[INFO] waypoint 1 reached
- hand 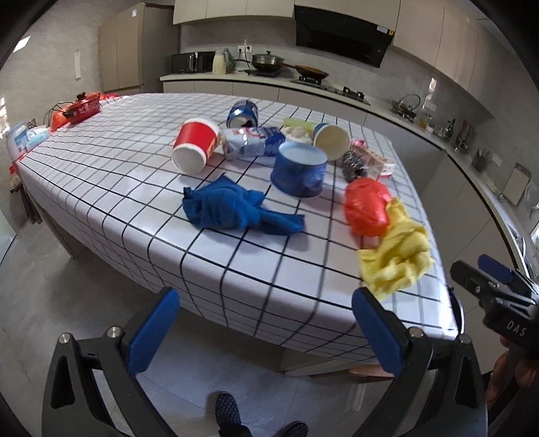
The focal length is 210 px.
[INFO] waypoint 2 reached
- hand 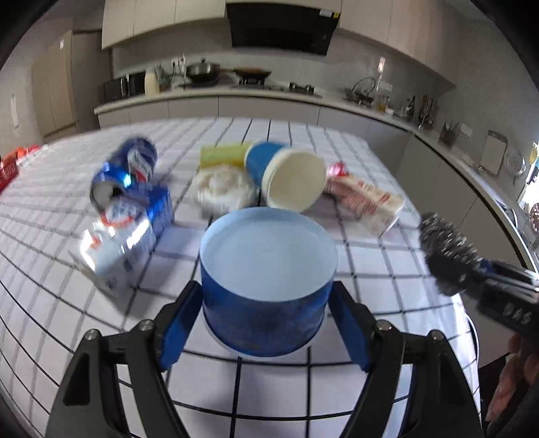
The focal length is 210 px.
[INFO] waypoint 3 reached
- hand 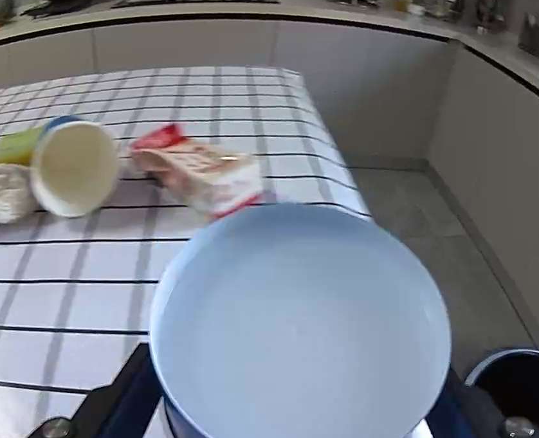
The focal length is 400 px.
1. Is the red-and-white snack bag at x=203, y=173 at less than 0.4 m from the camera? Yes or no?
Yes
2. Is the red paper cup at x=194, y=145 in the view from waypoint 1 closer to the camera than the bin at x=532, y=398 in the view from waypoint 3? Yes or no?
Yes
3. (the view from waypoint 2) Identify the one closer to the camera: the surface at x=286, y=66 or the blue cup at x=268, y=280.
The blue cup at x=268, y=280
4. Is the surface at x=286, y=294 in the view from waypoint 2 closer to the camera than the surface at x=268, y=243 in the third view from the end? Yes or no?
Yes
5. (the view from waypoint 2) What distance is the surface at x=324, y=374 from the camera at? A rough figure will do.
About 0.11 m
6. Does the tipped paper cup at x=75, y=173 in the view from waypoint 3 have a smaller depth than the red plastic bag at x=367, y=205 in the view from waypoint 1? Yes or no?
No
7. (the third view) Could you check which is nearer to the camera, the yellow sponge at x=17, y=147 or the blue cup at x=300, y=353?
The blue cup
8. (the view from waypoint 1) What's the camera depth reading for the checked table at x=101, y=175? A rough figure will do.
About 0.25 m
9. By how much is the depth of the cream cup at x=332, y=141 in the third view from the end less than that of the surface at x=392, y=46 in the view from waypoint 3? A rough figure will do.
1.23 m
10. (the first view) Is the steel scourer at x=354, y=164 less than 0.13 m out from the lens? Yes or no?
No
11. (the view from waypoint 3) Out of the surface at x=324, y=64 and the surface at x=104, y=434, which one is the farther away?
The surface at x=324, y=64
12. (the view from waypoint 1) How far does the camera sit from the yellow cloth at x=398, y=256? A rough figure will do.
About 0.18 m
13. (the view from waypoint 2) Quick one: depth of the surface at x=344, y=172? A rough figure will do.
About 0.23 m
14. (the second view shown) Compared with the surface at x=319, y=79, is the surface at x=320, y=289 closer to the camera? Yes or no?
Yes
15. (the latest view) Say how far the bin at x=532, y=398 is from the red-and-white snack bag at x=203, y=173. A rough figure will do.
About 0.55 m
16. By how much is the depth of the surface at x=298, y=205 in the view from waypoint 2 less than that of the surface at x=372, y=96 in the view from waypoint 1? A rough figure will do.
1.36 m
